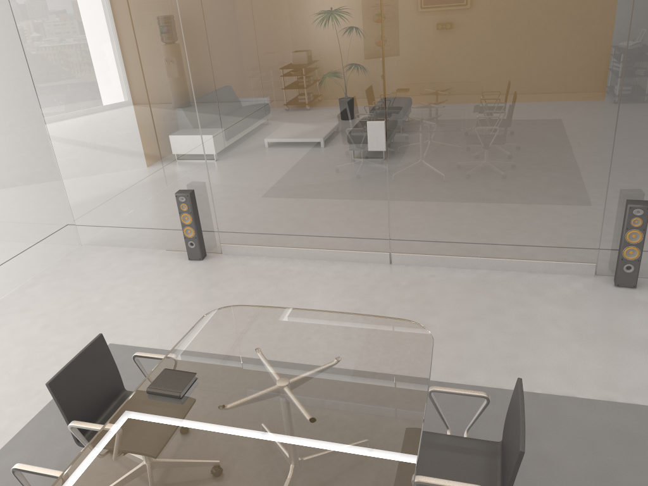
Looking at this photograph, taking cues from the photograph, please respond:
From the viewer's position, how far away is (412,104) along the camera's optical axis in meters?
4.48

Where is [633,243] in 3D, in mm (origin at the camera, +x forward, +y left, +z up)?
(4290, -2363, -7)

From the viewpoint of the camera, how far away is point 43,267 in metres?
5.66

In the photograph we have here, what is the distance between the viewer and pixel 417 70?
4350mm

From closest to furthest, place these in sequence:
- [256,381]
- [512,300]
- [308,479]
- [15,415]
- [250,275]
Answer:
1. [308,479]
2. [256,381]
3. [15,415]
4. [512,300]
5. [250,275]

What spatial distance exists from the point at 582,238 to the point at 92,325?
4.07m

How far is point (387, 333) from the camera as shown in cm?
292

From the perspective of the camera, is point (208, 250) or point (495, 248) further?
point (208, 250)

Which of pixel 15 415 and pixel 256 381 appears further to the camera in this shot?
pixel 15 415

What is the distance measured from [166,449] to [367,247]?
123 inches

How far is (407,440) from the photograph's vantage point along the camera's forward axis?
2248 millimetres

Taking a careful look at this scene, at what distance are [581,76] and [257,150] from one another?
2675 millimetres

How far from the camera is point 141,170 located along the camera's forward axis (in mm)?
5489

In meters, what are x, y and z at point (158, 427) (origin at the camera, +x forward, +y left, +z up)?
(2.43, 0.72, -0.80)

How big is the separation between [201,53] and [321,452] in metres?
3.69

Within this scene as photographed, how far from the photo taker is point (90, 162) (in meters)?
5.62

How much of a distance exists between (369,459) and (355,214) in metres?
3.07

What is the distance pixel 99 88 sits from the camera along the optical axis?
522 centimetres

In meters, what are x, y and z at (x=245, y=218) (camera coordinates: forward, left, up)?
(5.38, 0.76, 0.23)

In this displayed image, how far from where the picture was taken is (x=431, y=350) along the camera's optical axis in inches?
109

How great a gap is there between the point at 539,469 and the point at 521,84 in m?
2.70

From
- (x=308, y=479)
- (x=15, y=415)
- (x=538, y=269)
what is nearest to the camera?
(x=308, y=479)
